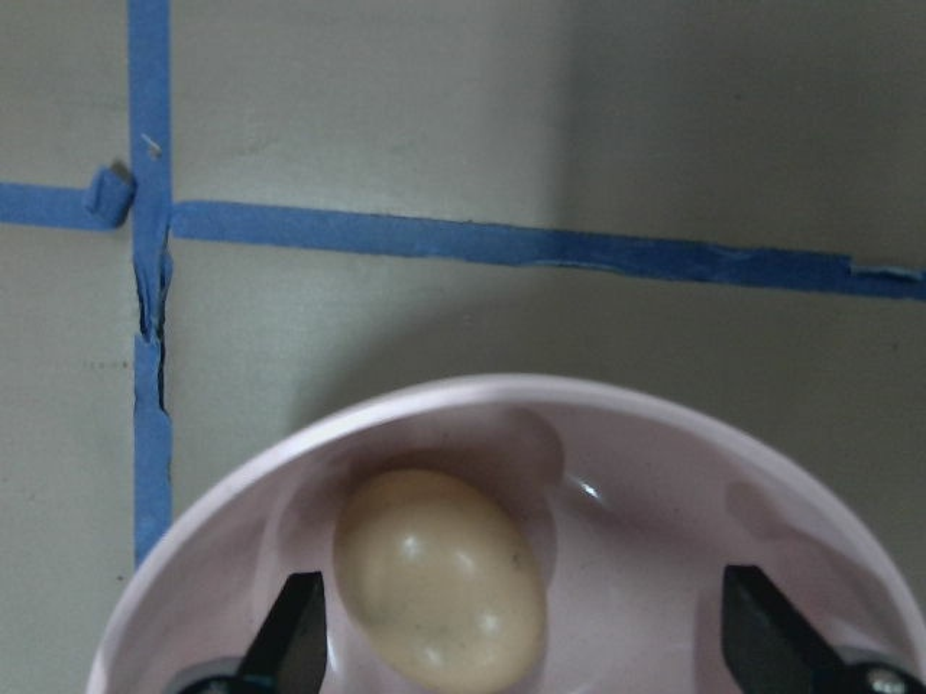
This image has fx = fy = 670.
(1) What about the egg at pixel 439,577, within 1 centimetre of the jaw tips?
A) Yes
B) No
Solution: B)
